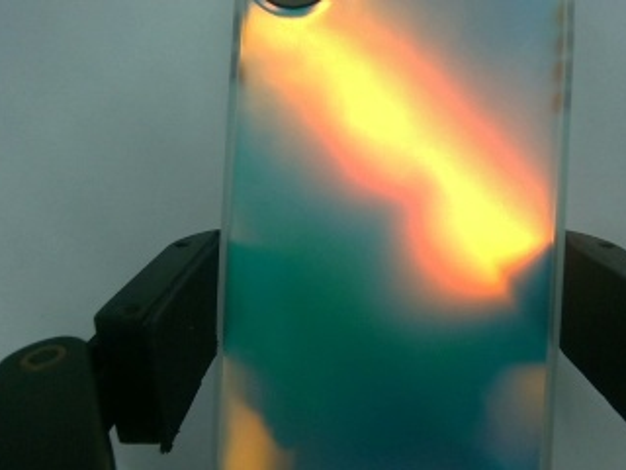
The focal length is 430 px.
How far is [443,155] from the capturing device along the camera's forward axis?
0.079 m

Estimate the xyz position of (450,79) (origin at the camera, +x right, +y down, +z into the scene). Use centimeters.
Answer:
(2.6, -2.9, 7.9)

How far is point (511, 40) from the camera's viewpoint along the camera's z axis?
0.078 metres

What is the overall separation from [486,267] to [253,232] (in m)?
0.045

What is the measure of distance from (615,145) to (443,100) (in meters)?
0.065

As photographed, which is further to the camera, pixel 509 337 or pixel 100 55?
pixel 100 55

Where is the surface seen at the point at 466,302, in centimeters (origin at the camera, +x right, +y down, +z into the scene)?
(2.9, 1.3, 7.8)

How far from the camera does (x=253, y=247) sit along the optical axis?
0.271 feet

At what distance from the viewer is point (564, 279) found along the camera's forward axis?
0.260 feet

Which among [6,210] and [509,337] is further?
[6,210]

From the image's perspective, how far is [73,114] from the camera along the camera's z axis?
131 millimetres

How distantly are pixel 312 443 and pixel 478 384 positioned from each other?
0.110 ft

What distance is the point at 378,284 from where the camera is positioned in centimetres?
8.0

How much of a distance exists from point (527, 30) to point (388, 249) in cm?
5.0

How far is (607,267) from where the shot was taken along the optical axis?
2.76 inches

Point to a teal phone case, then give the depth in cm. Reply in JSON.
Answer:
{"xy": [392, 243], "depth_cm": 7.9}

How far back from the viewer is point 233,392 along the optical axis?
0.272 feet

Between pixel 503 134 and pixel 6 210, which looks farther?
pixel 6 210
